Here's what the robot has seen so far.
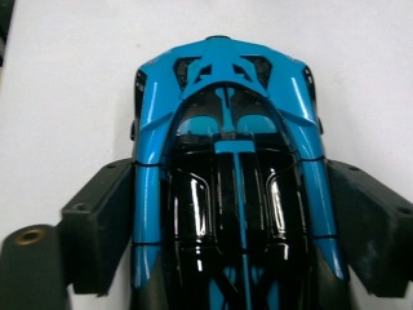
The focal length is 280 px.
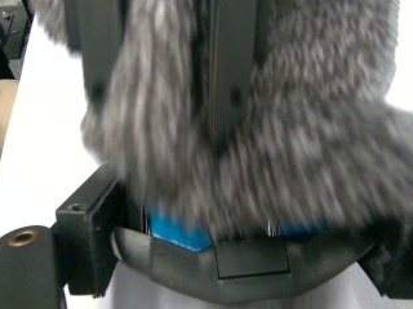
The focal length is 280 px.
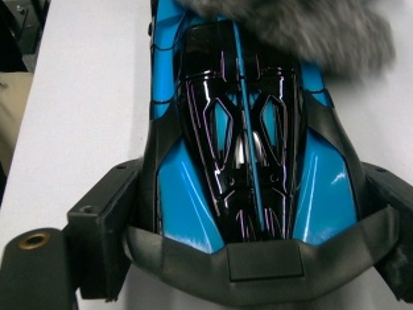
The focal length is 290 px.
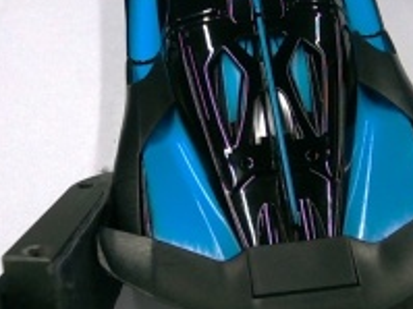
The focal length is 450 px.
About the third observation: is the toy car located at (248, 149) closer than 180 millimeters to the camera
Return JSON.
{"result": true}

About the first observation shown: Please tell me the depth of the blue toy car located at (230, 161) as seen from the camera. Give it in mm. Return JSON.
{"result_mm": 79}

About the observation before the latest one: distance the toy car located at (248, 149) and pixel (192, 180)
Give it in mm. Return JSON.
{"result_mm": 17}

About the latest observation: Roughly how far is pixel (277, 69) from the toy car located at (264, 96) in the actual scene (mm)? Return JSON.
{"result_mm": 6}

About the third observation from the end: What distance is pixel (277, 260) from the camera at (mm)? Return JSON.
{"result_mm": 61}

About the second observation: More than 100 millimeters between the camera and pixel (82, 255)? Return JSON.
{"result": false}

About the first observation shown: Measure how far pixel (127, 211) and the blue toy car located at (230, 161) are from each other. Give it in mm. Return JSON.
{"result_mm": 33}

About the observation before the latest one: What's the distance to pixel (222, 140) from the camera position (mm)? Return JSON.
{"result_mm": 77}

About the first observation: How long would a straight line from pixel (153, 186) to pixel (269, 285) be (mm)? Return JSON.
{"result_mm": 40}

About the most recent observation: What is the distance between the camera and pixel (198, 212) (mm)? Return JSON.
{"result_mm": 75}

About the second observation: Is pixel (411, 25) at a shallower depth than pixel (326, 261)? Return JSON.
{"result": false}

